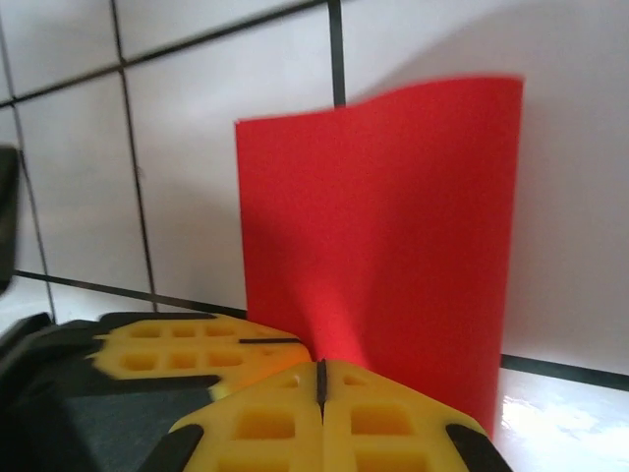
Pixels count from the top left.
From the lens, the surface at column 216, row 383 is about 10 cm away.
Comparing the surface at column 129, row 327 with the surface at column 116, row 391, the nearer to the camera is the surface at column 116, row 391.
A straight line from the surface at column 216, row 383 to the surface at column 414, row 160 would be 8 cm long.
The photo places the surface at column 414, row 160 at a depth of 10 cm.
